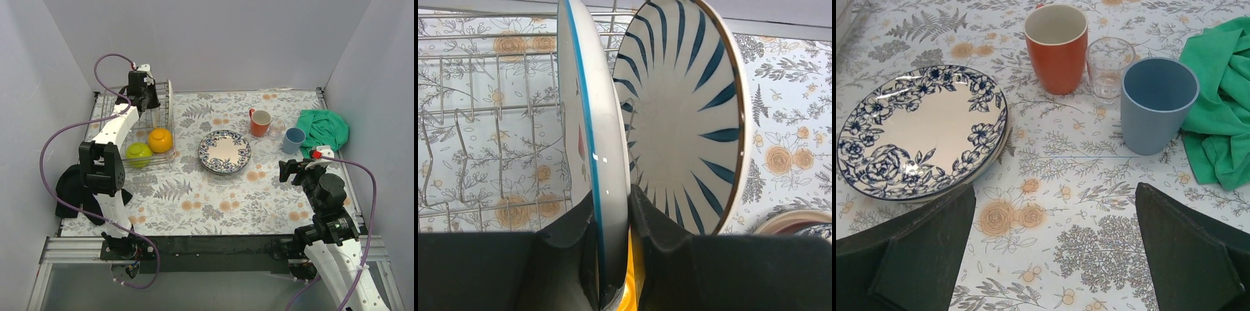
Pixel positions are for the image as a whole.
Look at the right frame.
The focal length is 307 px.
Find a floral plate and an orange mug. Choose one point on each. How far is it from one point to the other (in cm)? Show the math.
Floral plate: pixel (921, 132), depth ≈ 39.9 cm
Orange mug: pixel (1056, 47), depth ≈ 36.1 cm
Offset across the image ≈ 20.2 cm
Depth offset = 39.9 − 36.1 = 3.8 cm
Total distance = √(offset across the image² + depth offset²) = √(20.2² + 3.8²) = 20.6 cm
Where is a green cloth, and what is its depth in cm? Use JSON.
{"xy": [1244, 109], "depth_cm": 33.6}
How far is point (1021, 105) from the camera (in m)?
0.449
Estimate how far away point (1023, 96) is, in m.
0.458
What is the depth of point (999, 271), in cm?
33.1
